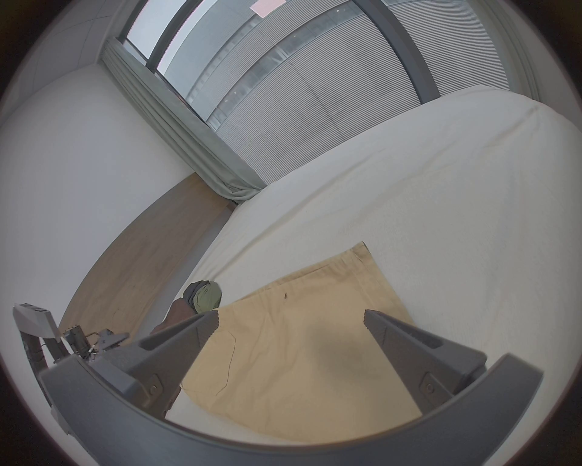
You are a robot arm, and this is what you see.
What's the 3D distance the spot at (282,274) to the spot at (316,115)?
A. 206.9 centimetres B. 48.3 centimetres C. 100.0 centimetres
C.
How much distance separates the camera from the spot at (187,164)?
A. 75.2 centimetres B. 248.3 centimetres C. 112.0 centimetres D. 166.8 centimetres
C.
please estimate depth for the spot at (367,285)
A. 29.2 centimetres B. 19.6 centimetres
B.
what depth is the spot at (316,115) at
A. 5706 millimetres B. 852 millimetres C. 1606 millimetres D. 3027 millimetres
B.
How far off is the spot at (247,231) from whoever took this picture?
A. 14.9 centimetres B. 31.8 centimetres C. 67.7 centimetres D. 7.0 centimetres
C.
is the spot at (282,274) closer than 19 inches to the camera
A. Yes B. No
A.
